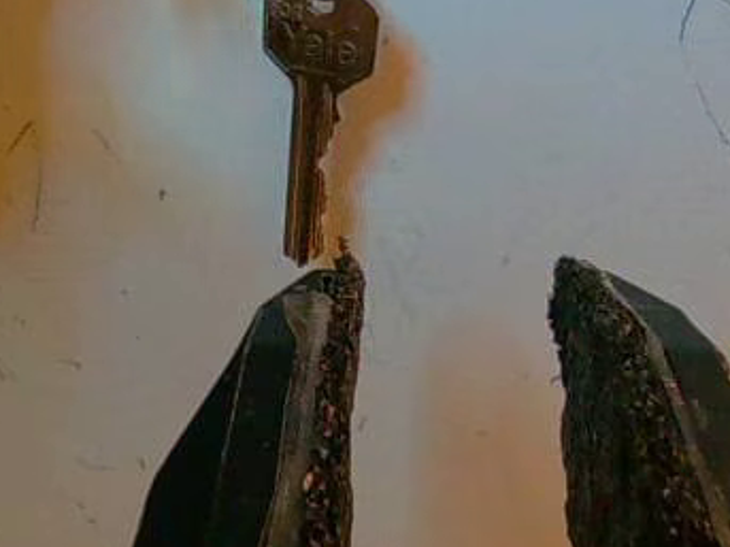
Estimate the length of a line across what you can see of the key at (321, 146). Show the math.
Physical span ≈ 4.6 cm
Edge pixels: (321, 1), (321, 252)
Apparent span = 252 - 1 = 251 px
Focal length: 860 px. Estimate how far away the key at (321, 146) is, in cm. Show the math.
Depth = focal length · physical span / apparent span = 860 · 4.6 / 251 = 15.8 cm
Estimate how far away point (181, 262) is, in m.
0.169
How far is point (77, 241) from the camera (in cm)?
17.3
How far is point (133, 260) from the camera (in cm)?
17.1
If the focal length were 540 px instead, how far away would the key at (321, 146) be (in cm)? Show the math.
Depth = focal length · physical span / apparent span = 540 · 4.6 / 251 = 9.9 cm
